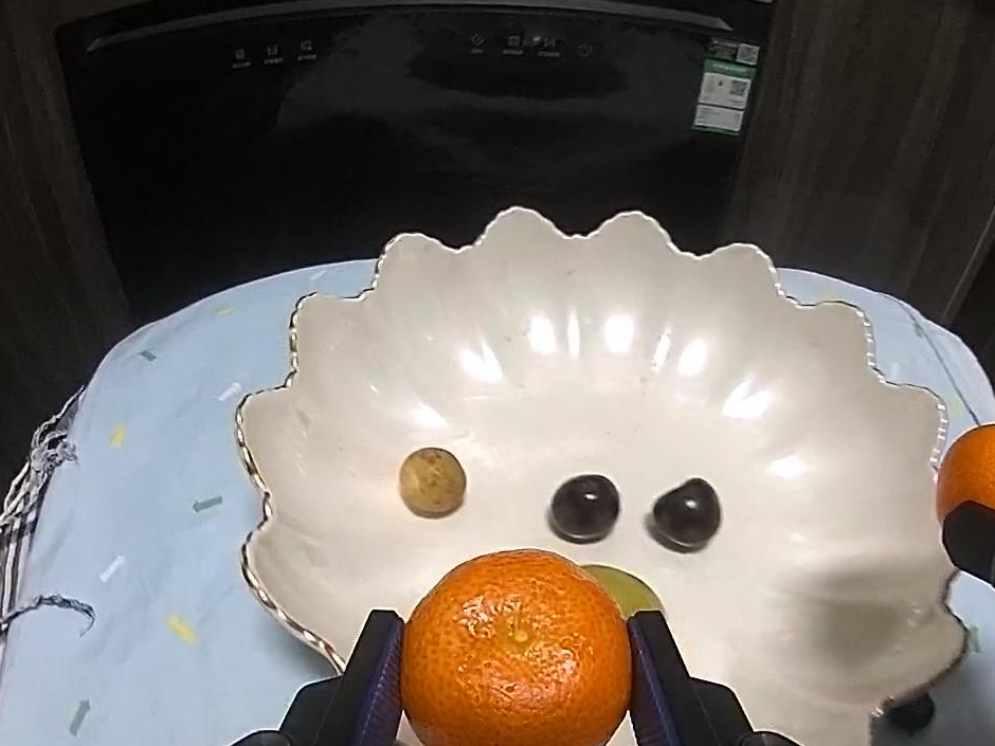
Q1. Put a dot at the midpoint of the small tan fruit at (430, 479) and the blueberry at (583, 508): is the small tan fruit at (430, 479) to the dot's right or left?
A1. Left

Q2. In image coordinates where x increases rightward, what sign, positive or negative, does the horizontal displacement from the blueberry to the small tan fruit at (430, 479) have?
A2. Negative

